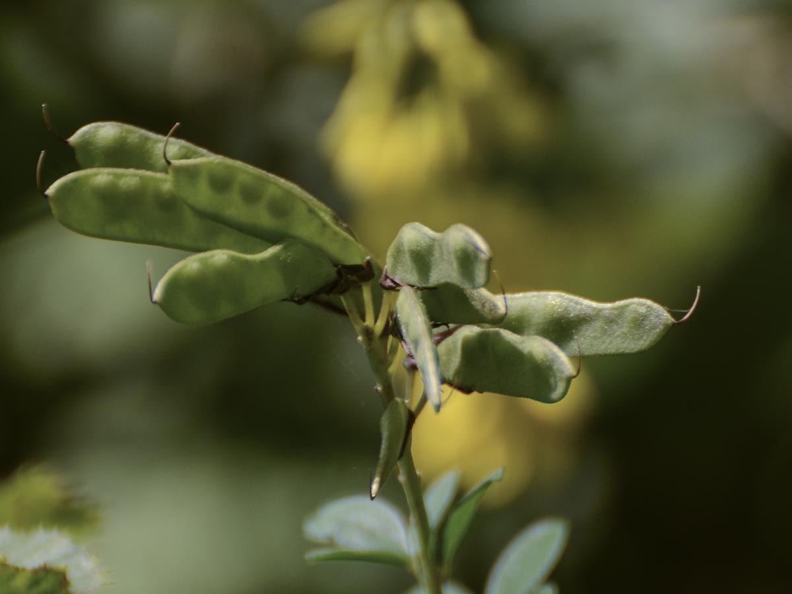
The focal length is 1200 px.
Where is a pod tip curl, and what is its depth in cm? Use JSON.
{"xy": [39, 175], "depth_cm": 12.1}
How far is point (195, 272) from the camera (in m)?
0.110
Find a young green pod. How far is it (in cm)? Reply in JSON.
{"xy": [139, 212], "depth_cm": 11.5}
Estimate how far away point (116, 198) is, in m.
0.114
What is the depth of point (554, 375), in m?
0.109
